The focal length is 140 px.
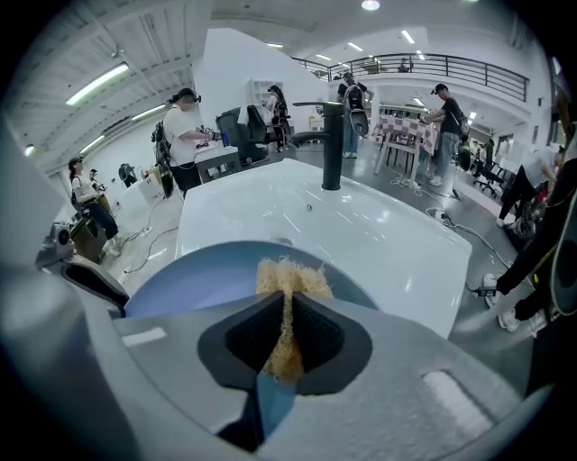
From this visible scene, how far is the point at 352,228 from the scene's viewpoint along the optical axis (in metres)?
0.216

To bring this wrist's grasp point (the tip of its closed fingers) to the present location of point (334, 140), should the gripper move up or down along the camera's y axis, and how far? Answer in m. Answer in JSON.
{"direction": "up", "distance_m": 0.220}

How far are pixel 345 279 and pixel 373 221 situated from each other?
15.2 centimetres

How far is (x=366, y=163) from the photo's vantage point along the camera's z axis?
77.21 inches

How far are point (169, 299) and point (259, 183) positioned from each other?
0.362 m

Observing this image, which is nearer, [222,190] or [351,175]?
[222,190]

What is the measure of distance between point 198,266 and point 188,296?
0.035 metres

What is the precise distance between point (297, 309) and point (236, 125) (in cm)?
256.3

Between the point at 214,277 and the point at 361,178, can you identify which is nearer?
the point at 214,277

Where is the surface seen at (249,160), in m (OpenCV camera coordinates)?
(-0.702, -1.190, 2.293)

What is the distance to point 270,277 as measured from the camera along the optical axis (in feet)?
0.387

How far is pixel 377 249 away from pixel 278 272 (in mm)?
145

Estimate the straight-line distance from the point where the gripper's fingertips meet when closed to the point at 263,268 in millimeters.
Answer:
28

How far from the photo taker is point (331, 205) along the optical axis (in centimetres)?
26.8

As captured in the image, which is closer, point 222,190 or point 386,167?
point 222,190

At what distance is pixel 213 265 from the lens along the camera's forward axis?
134 millimetres

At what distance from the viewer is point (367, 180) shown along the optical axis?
151.3 centimetres

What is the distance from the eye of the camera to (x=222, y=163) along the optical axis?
1.116 meters

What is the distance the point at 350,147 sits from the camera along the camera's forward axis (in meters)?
2.100

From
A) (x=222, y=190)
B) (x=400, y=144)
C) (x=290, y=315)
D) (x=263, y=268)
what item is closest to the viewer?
(x=290, y=315)

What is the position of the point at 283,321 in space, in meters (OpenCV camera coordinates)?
(-0.004, 0.079, 0.099)

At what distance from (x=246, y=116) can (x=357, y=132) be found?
1762 mm

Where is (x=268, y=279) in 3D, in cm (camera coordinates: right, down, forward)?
(-1.8, 4.9, 11.8)

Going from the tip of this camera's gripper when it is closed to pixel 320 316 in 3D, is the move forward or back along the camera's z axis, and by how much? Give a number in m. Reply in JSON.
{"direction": "back", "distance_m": 0.037}

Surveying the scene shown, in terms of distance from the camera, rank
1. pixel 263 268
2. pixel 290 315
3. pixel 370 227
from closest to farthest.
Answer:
pixel 290 315 < pixel 263 268 < pixel 370 227

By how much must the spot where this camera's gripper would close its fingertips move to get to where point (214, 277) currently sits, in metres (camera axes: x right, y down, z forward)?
(-0.073, 0.003, 0.025)

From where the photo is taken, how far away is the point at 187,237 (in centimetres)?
21.8
